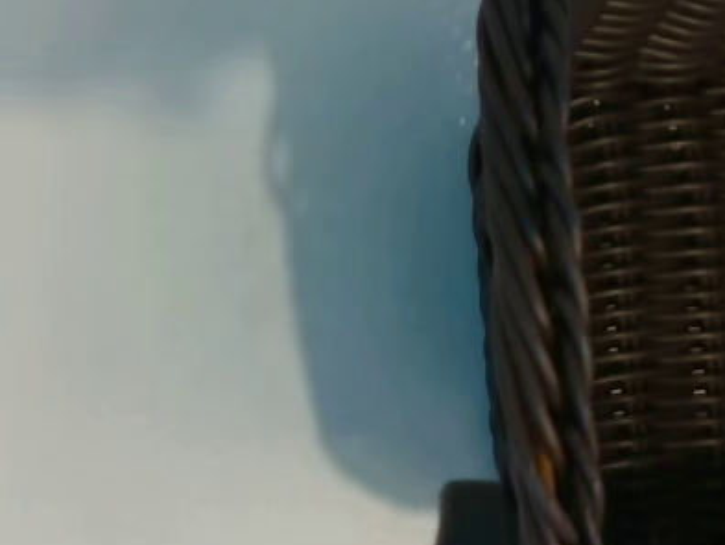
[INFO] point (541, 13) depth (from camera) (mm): 215
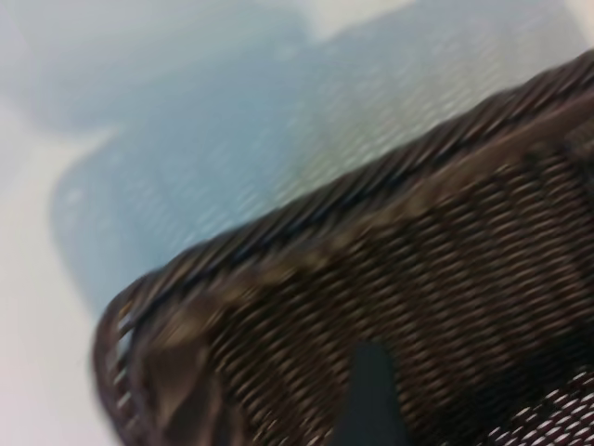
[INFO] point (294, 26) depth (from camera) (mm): 327
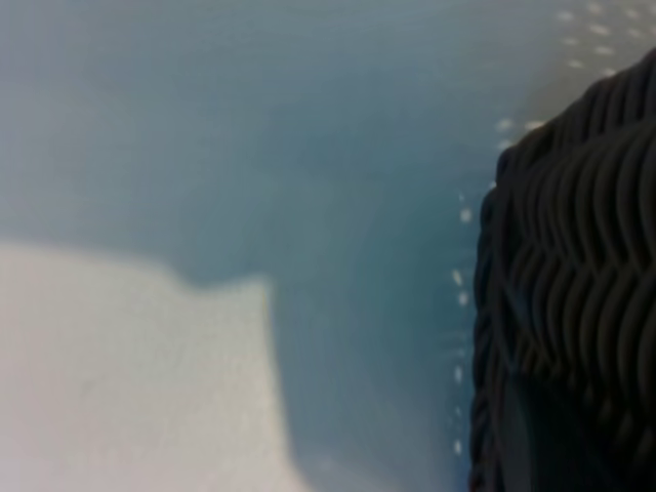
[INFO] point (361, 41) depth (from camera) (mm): 179
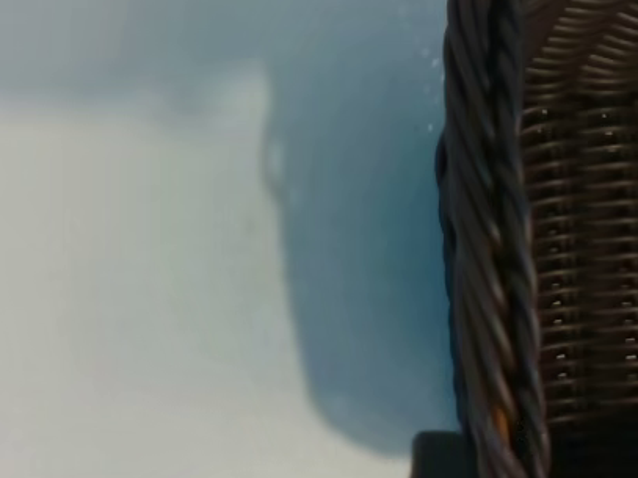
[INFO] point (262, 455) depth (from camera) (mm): 308
